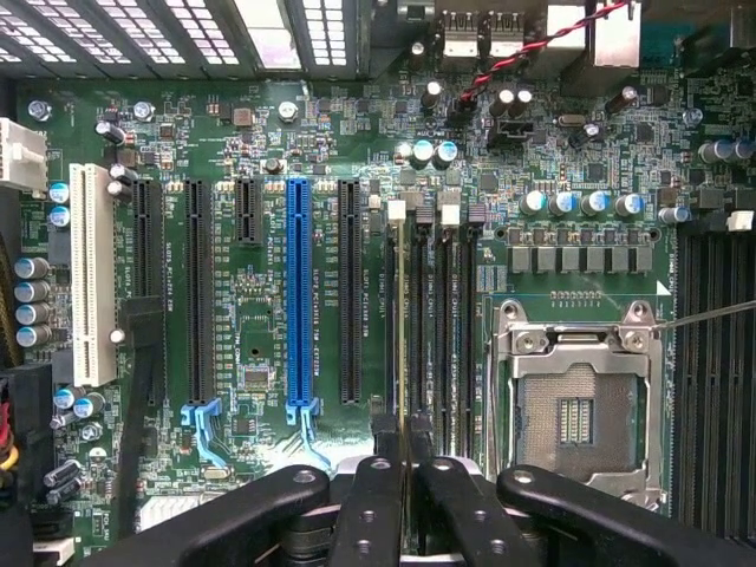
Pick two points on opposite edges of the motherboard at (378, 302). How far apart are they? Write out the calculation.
True span: about 26.7 cm
Edge pixels: (37, 319), (676, 288)
Span in the image = sqrt((676 - 37)^2 + (319 - 288)^2) = 640 px
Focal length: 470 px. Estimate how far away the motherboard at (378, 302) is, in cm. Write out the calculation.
Depth = focal length * true span / span in the image = 470 * 26.7 / 640 = 19.6 cm
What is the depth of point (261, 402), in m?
0.195
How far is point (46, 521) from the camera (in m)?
0.188
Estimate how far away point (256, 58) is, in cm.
17.3
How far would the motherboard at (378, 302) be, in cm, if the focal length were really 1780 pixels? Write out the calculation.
Depth = focal length * true span / span in the image = 1780 * 26.7 / 640 = 74.3 cm
